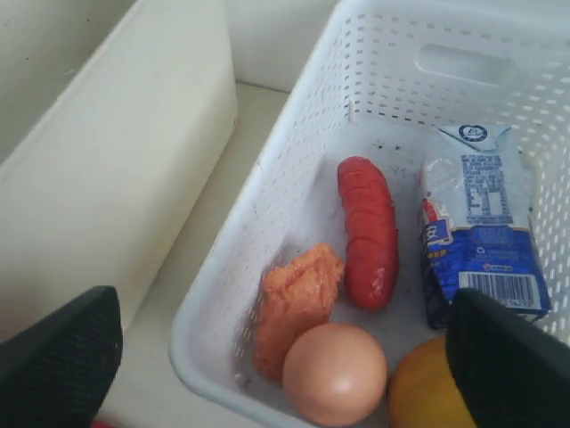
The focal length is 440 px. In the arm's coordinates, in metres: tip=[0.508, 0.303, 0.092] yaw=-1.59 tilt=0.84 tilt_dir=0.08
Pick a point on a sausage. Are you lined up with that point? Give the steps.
Sausage: pixel (372, 260)
Where the gripper would land if it went straight down: (302, 356)
Gap right in the image: about 0.036 m
Gap up in the image: about 0.049 m
Image right, in the arm's axes = (cos(yaw), sin(yaw)) = (cos(-1.59), sin(-1.59)) = (-0.019, -1.000)
Image up, in the arm's axes = (-sin(yaw), cos(yaw)) = (1.000, -0.019)
Move = gap right * image right + gap up * image up = 0.036 * (-0.019, -1.000) + 0.049 * (1.000, -0.019) = (0.048, -0.037) m
New position = tip + move = (0.508, 0.303) + (0.048, -0.037) = (0.556, 0.266) m
Length of the move = sqrt(0.048^2 + (-0.037)^2) = 0.061 m
Lined up (within 0.02 m)? 0.061 >= 0.02, so no
